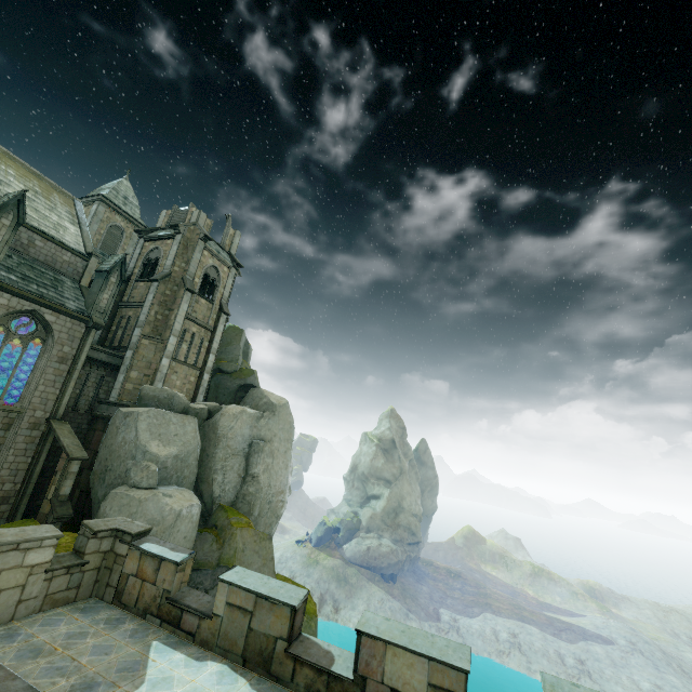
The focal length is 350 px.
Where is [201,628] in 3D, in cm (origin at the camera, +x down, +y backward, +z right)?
(708, -866, -361)

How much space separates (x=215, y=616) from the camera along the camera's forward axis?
28.3ft

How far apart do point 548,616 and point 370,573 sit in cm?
2814

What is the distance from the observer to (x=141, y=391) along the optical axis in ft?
74.8

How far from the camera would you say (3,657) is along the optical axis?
23.1 ft

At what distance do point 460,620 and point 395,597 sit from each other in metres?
9.55

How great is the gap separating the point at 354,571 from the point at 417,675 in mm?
55307

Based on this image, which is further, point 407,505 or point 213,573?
point 407,505

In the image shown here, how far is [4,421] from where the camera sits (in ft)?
61.6

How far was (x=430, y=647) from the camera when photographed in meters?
7.08

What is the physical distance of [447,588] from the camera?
2279 inches

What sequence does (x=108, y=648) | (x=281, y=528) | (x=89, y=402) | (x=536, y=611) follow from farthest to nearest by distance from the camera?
1. (x=281, y=528)
2. (x=536, y=611)
3. (x=89, y=402)
4. (x=108, y=648)

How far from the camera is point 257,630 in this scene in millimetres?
8180

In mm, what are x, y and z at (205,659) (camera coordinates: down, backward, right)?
(7322, -8094, -3275)

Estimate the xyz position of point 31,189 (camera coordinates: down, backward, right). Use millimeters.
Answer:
(-11035, -24438, -22185)

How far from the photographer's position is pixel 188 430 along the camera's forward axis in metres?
22.3

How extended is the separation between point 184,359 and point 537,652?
2231 inches

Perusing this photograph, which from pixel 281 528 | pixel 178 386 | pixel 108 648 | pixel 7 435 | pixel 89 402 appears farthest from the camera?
pixel 281 528

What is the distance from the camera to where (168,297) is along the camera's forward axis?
85.5 ft

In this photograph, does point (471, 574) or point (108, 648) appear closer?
point (108, 648)

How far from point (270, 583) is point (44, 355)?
2029 centimetres

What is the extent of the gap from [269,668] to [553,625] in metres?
63.2

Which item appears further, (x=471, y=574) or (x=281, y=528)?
(x=281, y=528)
